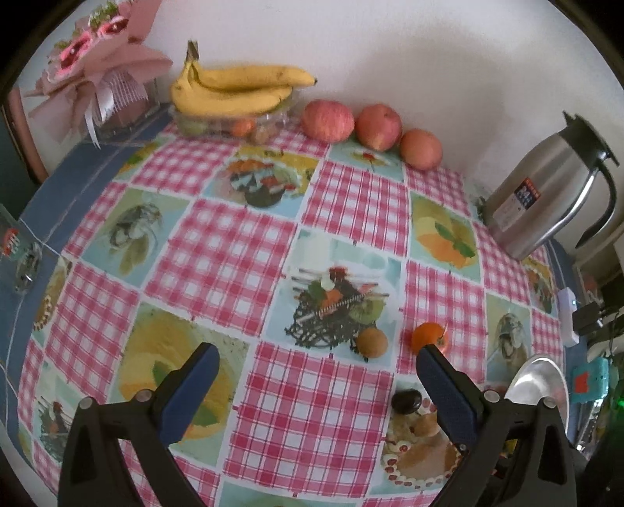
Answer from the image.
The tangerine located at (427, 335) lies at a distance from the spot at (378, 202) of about 16.9 cm.
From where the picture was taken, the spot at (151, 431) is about 4.7 cm away.
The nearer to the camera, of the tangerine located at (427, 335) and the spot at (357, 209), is the tangerine located at (427, 335).
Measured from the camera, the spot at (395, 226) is 26.6 cm away.
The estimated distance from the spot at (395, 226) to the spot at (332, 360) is 16.8 cm.
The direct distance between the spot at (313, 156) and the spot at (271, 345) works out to 25.0 cm.
